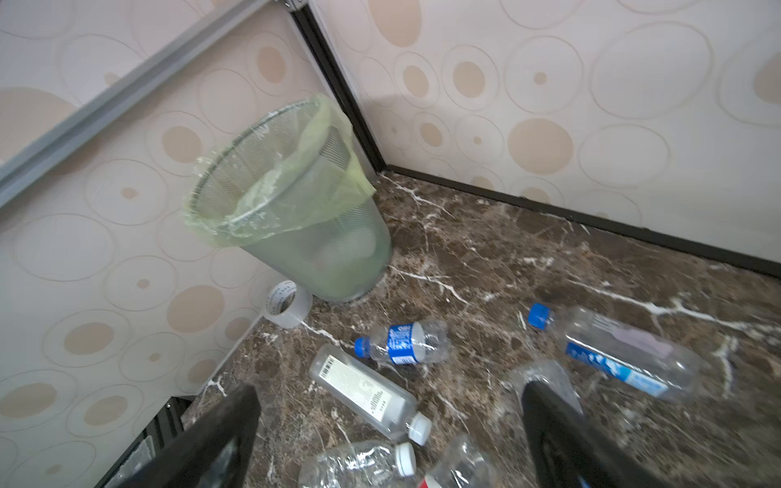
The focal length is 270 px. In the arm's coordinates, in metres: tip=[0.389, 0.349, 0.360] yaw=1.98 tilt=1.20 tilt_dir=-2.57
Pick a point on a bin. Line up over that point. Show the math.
Bin: at (328, 261)
Where the gripper would land: (494, 461)
Offset right in the picture ≈ -0.197 m
Offset up in the picture ≈ 0.252 m
Picture right, in the arm's axes = (cos(yaw), sin(yaw)) = (cos(1.98), sin(1.98)) = (-0.398, 0.917)
Picture up, in the arm's axes = (-sin(yaw), cos(yaw)) = (-0.917, -0.398)
Move = offset right · picture right + offset up · picture up = -0.197 · (-0.398, 0.917) + 0.252 · (-0.917, -0.398) = (-0.153, -0.281) m
Target = tip + move = (0.389, 0.349) + (-0.153, -0.281) = (0.236, 0.068) m
Distance to move = √((-0.153)² + (-0.281)²) = 0.320 m
Lined up to begin with (within 0.02 m)? 0.320 ≥ 0.02, so no
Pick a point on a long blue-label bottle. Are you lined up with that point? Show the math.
Long blue-label bottle: at (621, 359)
Where the gripper would land: (494, 461)
Offset right in the picture ≈ 0.161 m
Offset up in the picture ≈ 0.077 m
Picture right, in the arm's axes = (cos(yaw), sin(yaw)) = (cos(1.98), sin(1.98)) = (-0.398, 0.917)
Picture up, in the arm's axes = (-sin(yaw), cos(yaw)) = (-0.917, -0.398)
Move = offset right · picture right + offset up · picture up = 0.161 · (-0.398, 0.917) + 0.077 · (-0.917, -0.398) = (-0.135, 0.117) m
Target = tip + move = (0.389, 0.349) + (-0.135, 0.117) = (0.254, 0.466) m
Distance to move = √((-0.135)² + 0.117²) = 0.179 m
Lined up (within 0.02 m)? 0.179 ≥ 0.02, so no
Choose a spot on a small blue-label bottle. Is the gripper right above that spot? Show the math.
Small blue-label bottle: at (402, 343)
Where the gripper would land: (494, 461)
Offset right in the picture ≈ -0.095 m
Offset up in the picture ≈ 0.132 m
Picture right, in the arm's axes = (cos(yaw), sin(yaw)) = (cos(1.98), sin(1.98)) = (-0.398, 0.917)
Picture up, in the arm's axes = (-sin(yaw), cos(yaw)) = (-0.917, -0.398)
Move = offset right · picture right + offset up · picture up = -0.095 · (-0.398, 0.917) + 0.132 · (-0.917, -0.398) = (-0.083, -0.140) m
Target = tip + move = (0.389, 0.349) + (-0.083, -0.140) = (0.306, 0.209) m
Distance to move = √((-0.083)² + (-0.140)²) = 0.163 m
Lined up (within 0.02 m)? 0.163 ≥ 0.02, so no
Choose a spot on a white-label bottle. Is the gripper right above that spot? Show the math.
White-label bottle: at (364, 388)
Where the gripper would land: (494, 461)
Offset right in the picture ≈ -0.156 m
Offset up in the picture ≈ 0.078 m
Picture right, in the arm's axes = (cos(yaw), sin(yaw)) = (cos(1.98), sin(1.98)) = (-0.398, 0.917)
Picture up, in the arm's axes = (-sin(yaw), cos(yaw)) = (-0.917, -0.398)
Move = offset right · picture right + offset up · picture up = -0.156 · (-0.398, 0.917) + 0.078 · (-0.917, -0.398) = (-0.009, -0.174) m
Target = tip + move = (0.389, 0.349) + (-0.009, -0.174) = (0.380, 0.175) m
Distance to move = √((-0.009)² + (-0.174)²) = 0.174 m
Lined up (within 0.02 m)? 0.174 ≥ 0.02, so no
